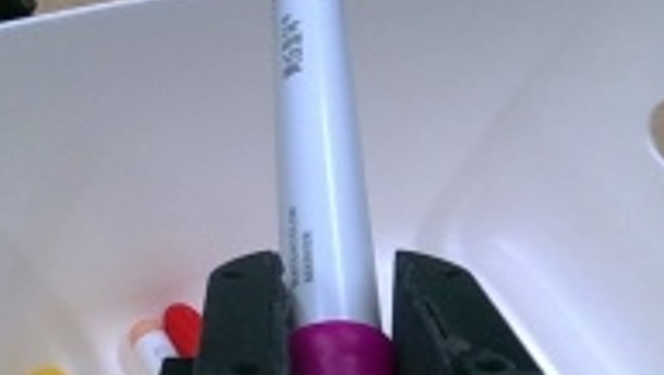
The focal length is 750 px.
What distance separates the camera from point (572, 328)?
1.055 ft

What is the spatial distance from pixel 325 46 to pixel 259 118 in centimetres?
11.2

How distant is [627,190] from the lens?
296mm

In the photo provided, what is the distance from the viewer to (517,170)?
32.6 centimetres

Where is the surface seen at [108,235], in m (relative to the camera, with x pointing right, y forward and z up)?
(-0.080, 0.262, -0.017)

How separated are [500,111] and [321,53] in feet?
0.586

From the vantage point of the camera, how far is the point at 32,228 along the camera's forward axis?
241 mm

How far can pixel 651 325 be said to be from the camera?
0.970 feet

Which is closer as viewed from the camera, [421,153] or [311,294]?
[311,294]

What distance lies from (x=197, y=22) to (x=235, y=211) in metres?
0.085

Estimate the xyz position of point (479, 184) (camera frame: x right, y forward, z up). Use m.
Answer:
(0.064, 0.336, 0.001)

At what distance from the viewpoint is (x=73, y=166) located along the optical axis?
0.771ft

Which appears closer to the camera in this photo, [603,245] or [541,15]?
[541,15]

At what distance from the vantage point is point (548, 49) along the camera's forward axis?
296 mm

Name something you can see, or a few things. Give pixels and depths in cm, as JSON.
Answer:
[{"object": "magenta marker", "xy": [325, 211], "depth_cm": 11.1}]

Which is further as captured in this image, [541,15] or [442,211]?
[442,211]

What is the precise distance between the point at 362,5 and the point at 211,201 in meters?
0.088

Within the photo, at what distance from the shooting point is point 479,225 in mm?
346
